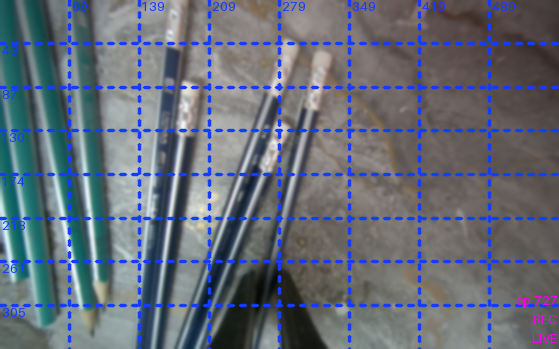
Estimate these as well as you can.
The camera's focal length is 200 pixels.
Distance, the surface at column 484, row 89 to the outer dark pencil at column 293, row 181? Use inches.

3.3

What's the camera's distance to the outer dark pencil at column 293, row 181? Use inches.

3.3

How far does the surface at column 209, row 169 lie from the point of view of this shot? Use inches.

3.5

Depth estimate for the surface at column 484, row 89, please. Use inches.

3.1

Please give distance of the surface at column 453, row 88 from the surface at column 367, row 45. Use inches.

1.5

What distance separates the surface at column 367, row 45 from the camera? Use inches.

3.0

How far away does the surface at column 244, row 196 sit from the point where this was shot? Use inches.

3.4

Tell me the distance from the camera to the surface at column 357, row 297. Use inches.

3.8

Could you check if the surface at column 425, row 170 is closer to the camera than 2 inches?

No.

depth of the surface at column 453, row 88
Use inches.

3.1

